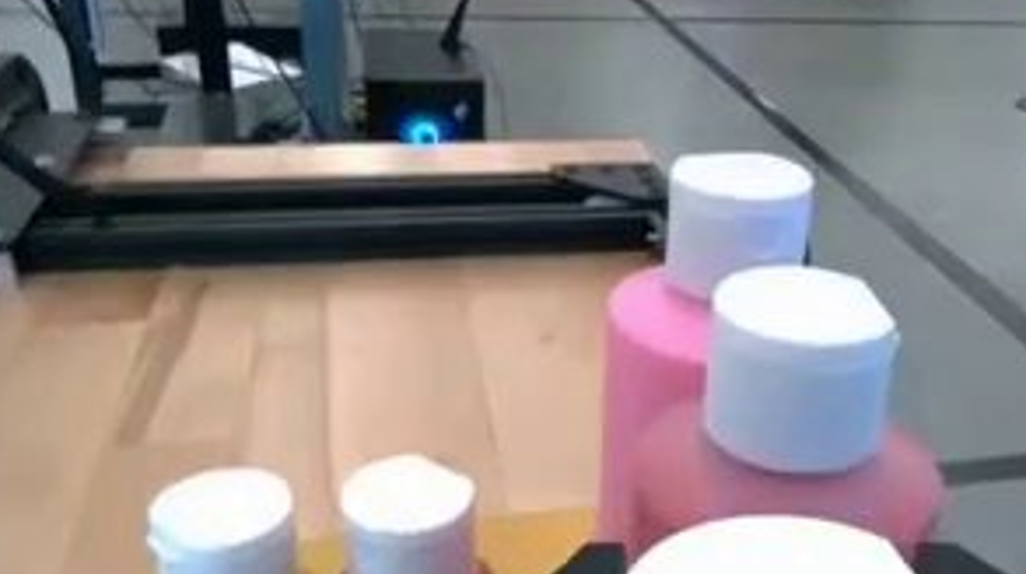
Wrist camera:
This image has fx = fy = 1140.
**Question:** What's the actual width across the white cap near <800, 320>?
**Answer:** 26 mm.

